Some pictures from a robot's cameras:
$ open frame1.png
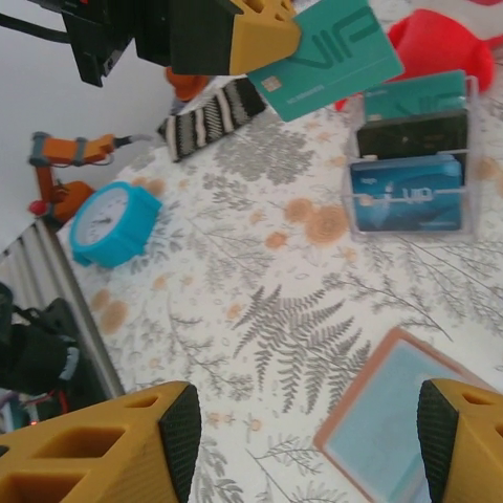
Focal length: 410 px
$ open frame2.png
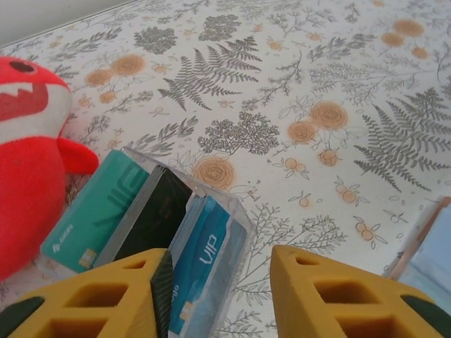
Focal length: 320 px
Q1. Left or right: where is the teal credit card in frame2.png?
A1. left

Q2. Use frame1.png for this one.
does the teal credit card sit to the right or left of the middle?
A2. right

